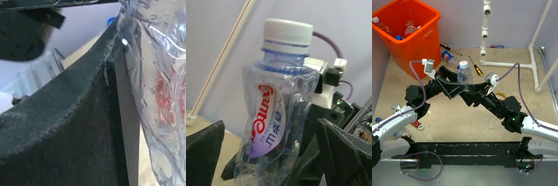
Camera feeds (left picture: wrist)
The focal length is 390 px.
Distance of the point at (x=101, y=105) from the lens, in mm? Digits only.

94

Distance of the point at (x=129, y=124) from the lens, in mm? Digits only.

109

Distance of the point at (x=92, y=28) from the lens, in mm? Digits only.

768

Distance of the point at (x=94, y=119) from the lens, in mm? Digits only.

88

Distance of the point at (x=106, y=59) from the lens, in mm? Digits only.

101

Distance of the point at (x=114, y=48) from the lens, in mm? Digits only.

105

